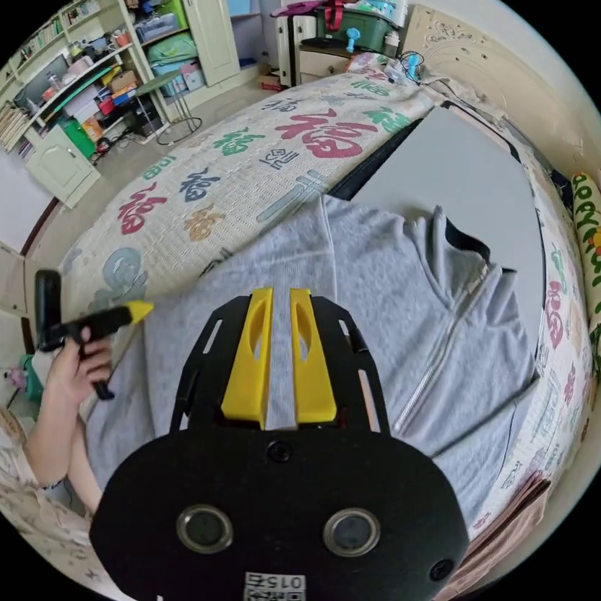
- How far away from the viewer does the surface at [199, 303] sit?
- About 26.4 cm.
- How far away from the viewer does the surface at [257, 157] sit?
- About 38.0 cm.
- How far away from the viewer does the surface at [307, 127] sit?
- About 42.8 cm.
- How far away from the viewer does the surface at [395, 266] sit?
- About 28.9 cm.
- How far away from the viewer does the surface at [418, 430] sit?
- About 22.7 cm.
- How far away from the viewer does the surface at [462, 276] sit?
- About 27.4 cm.
